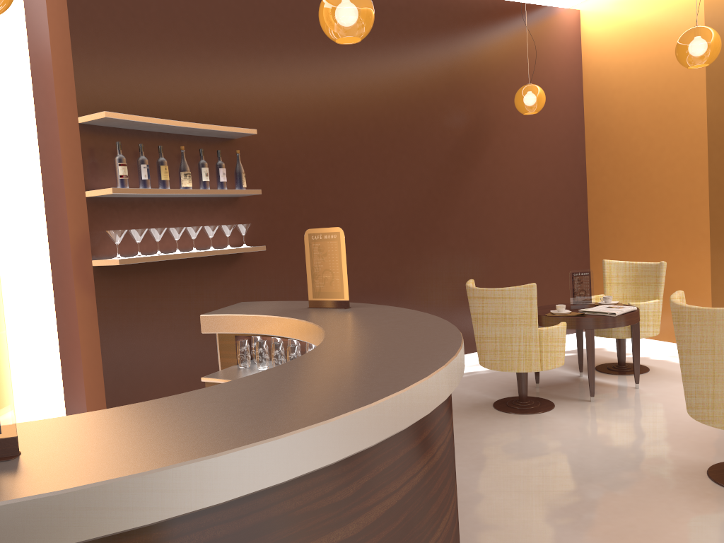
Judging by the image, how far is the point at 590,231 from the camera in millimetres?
7316

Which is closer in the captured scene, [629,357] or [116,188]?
[116,188]

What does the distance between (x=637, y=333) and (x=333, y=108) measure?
322cm

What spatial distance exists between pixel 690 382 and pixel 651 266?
9.19ft

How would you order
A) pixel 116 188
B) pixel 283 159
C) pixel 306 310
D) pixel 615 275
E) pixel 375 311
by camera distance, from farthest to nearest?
1. pixel 615 275
2. pixel 283 159
3. pixel 116 188
4. pixel 306 310
5. pixel 375 311

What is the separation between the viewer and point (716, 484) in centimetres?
337

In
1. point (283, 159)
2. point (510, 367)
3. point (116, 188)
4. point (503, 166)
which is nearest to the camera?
point (116, 188)

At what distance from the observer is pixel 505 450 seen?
4.06 meters

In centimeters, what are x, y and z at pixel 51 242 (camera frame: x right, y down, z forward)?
(-247, -23, 500)

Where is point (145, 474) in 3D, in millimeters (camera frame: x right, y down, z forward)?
(-388, 364, 1122)

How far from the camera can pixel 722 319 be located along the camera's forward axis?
10.2ft

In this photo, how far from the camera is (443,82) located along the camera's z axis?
6.31 metres

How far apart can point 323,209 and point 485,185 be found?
2.03m

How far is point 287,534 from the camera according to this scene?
135 centimetres

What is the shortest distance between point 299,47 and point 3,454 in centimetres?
463

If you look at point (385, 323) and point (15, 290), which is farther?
point (15, 290)

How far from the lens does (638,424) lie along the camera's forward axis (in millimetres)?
4389

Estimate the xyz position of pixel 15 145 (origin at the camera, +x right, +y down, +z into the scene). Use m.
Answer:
(-2.34, -0.85, 4.24)

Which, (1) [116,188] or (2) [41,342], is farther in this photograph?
(2) [41,342]

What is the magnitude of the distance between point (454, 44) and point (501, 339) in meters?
3.29

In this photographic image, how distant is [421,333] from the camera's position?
7.65ft

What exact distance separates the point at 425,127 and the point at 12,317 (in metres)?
3.98

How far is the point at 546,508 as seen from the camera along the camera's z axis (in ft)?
10.6
